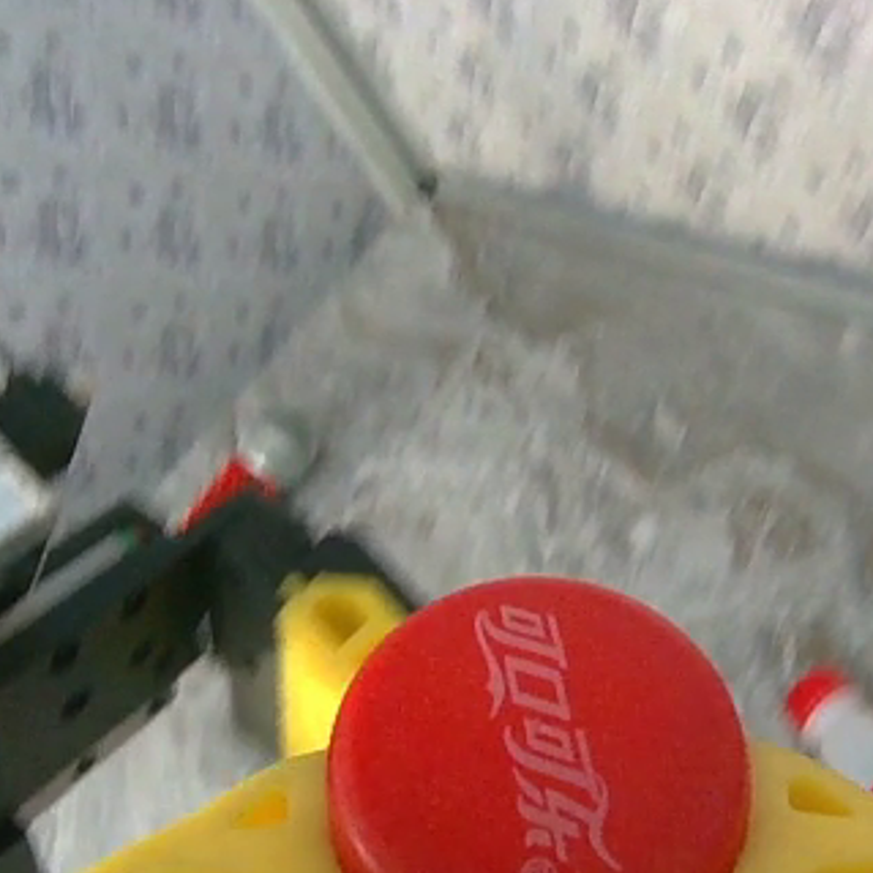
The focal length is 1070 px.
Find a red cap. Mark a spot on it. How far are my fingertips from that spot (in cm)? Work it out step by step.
Where the fingertips would meet: pixel (531, 824), depth ≈ 9.3 cm
Red cap: pixel (536, 754), depth ≈ 7.3 cm
Ahead = object depth − fingertip depth = 7.3 − 9.3 = -2.0 cm
Right of the fingertips ≈ 0.0 cm
Down from the fingertips ≈ -1.3 cm
Total distance = √(ahead² + right² + down²) = √((-2.0)² + 0.0² + (-1.3)²) = 2.4 cm
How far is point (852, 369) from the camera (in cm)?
57.9
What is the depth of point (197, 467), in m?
0.770
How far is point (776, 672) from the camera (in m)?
0.495
